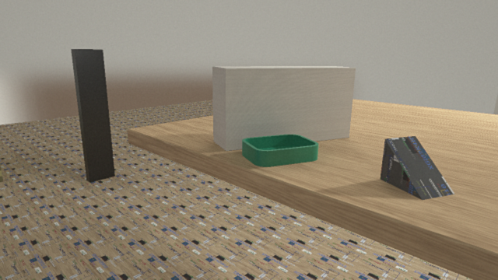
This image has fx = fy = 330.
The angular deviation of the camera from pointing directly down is 75 deg.
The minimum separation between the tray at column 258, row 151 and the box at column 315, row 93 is 1.4cm.
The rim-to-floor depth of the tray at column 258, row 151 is 1.8cm.
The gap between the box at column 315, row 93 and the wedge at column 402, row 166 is 17.9cm.
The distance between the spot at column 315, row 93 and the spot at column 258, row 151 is 17.5cm.
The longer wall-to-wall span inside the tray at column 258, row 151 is 9.1cm.
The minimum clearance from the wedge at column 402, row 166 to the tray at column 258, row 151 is 9.5cm.
